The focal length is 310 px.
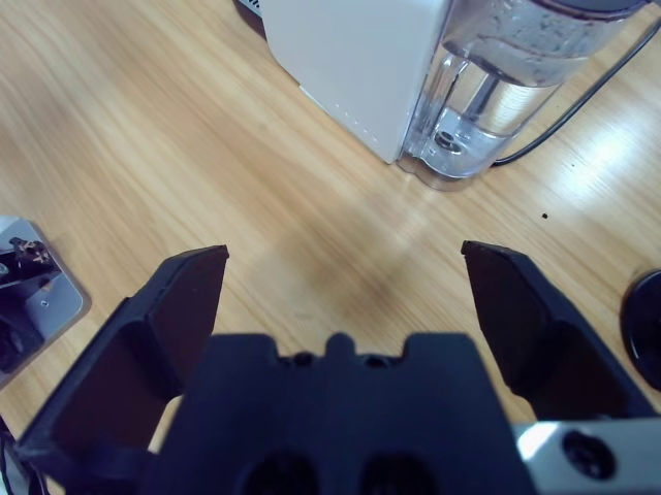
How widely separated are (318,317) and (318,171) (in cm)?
13.2

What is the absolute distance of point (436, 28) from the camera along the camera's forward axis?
0.519 feet

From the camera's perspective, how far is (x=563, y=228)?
273 mm

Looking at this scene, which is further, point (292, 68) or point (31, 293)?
point (292, 68)

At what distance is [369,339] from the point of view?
0.811 ft

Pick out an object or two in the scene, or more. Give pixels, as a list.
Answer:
- clear water tank (514, 89)

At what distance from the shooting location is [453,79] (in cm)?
18.2

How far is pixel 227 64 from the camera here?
1.018ft

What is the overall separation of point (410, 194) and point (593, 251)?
16.8 centimetres

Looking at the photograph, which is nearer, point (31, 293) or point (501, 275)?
point (501, 275)

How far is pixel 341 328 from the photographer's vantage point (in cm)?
24.9

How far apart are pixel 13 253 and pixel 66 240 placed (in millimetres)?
38

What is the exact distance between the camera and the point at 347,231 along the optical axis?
0.882 ft

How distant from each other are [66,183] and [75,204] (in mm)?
26

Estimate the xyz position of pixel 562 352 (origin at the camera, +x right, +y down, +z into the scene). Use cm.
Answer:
(5.4, 2.2, 7.4)

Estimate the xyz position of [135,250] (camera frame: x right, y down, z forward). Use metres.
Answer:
(-0.173, -0.010, 0.261)

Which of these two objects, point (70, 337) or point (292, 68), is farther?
point (292, 68)

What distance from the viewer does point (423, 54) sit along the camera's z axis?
0.563 feet
